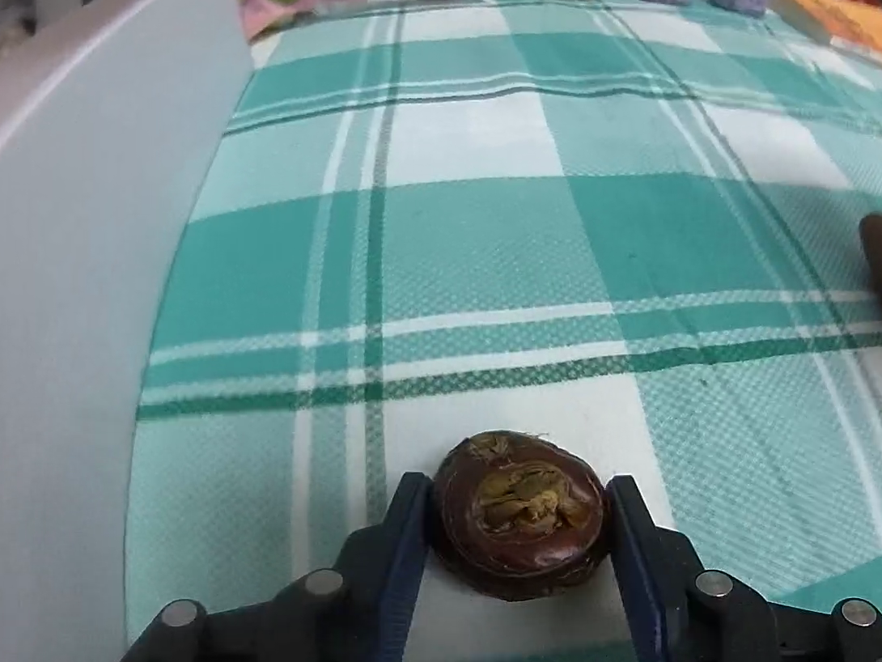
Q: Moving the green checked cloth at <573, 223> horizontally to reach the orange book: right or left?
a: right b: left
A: a: right
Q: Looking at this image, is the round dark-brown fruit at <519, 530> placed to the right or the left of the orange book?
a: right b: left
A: b: left
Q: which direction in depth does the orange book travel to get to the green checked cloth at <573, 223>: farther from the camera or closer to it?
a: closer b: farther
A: a: closer
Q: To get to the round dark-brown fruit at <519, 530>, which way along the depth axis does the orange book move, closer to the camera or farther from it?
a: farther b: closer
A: b: closer
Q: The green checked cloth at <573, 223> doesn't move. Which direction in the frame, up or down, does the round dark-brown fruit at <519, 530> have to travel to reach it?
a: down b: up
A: b: up
